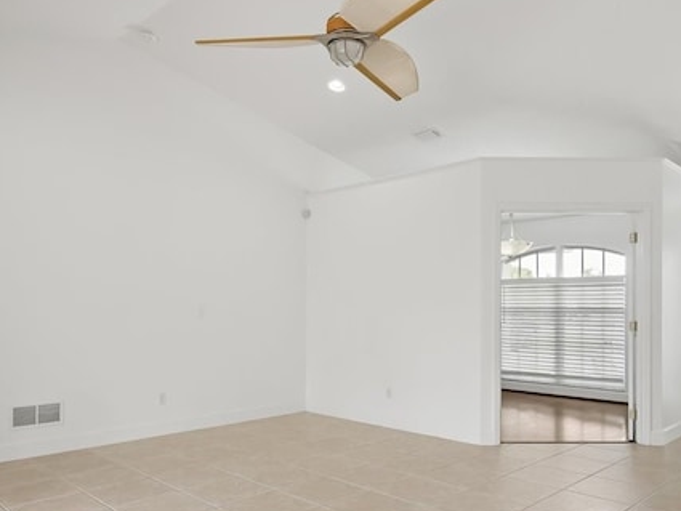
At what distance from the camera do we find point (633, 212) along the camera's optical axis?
5.60m

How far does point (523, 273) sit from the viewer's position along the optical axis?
927 cm

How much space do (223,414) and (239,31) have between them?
3.68 meters

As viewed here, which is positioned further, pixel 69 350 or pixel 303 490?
pixel 69 350

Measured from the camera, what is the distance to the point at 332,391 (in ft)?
22.8

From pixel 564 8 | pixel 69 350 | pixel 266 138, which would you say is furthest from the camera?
pixel 266 138

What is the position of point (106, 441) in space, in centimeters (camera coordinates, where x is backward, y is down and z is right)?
(-560, 162, -203)

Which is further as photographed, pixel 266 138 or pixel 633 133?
pixel 266 138

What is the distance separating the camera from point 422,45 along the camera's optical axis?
16.2 feet

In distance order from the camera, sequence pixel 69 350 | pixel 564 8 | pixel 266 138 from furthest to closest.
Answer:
1. pixel 266 138
2. pixel 69 350
3. pixel 564 8

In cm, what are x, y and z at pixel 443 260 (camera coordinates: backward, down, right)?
(-589, 5, 97)

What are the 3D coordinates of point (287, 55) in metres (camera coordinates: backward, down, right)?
(-5.51, -1.74, -0.46)

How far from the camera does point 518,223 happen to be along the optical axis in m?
9.36

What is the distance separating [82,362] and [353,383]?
2.68 metres

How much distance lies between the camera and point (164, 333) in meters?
6.03

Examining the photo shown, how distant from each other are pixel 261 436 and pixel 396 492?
6.66ft

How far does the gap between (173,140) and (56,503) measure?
3414 millimetres

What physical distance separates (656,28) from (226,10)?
3147 millimetres

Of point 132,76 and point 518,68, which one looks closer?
point 518,68

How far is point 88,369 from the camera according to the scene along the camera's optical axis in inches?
218

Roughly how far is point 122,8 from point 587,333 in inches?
268

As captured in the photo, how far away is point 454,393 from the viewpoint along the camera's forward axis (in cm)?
572

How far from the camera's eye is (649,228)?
5.55 m
